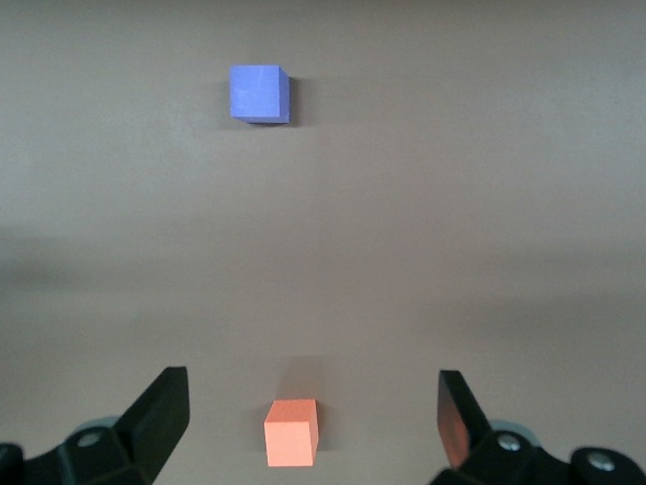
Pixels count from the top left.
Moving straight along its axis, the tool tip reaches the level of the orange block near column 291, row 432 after 0.362 m.
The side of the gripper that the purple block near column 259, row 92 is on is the left.
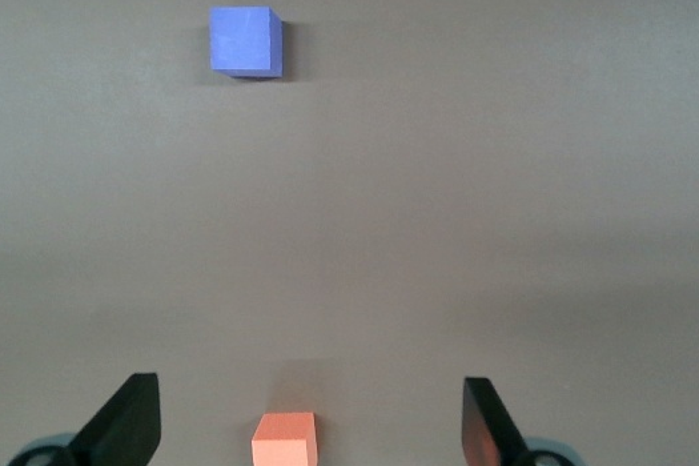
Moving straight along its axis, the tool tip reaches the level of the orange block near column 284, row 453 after 0.362 m.
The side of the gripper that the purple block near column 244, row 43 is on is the left.
